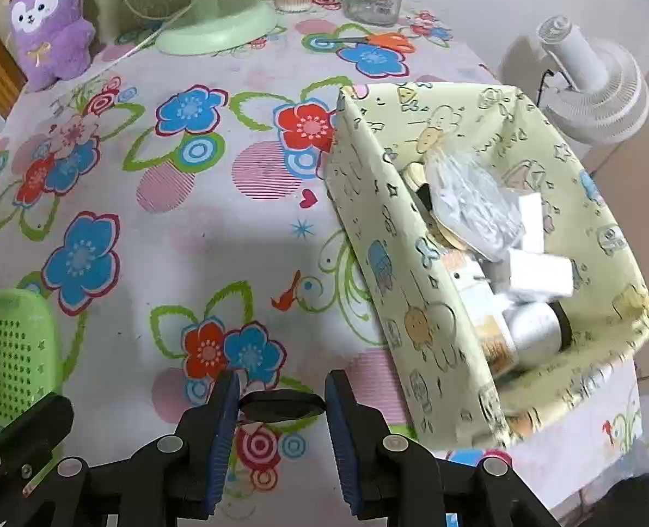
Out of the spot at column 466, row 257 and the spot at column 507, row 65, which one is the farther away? the spot at column 507, row 65
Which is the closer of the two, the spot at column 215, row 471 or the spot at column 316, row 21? the spot at column 215, row 471
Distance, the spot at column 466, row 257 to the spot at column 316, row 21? 15.5 inches
